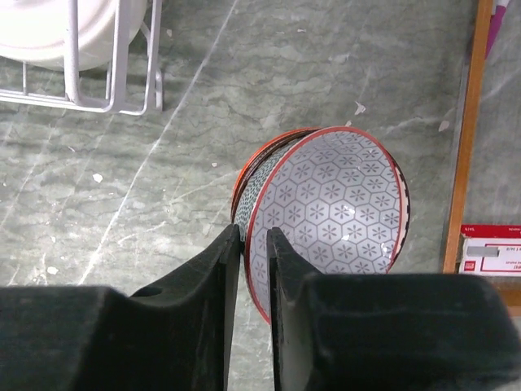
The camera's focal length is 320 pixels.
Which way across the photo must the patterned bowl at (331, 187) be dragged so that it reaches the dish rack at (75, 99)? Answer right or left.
left

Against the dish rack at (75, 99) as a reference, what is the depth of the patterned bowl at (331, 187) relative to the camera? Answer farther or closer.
farther

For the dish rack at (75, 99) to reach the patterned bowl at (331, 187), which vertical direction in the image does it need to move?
down

